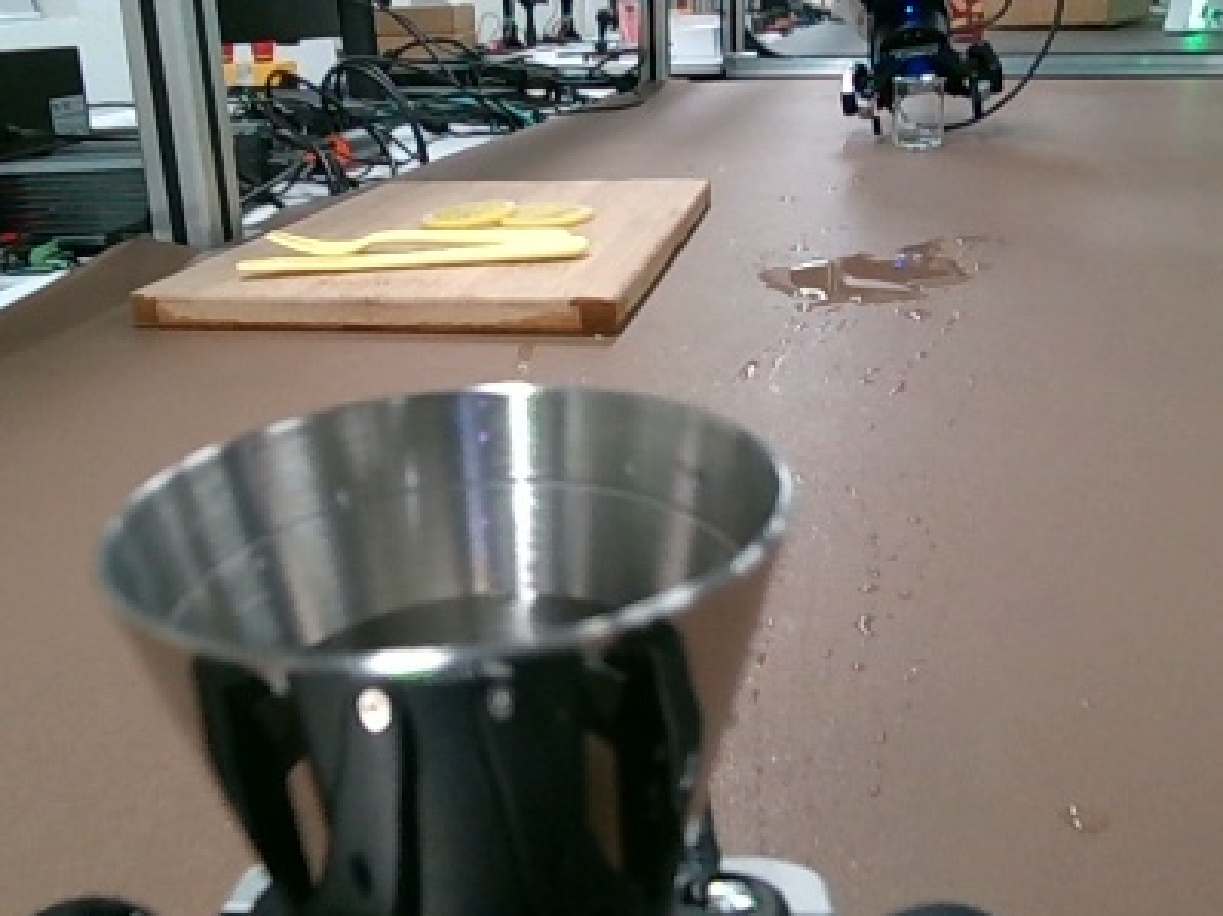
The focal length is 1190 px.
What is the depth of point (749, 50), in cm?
241.0
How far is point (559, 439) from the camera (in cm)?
11.0
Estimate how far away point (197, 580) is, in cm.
9.3
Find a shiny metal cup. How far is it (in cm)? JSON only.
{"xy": [445, 626], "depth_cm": 10.6}
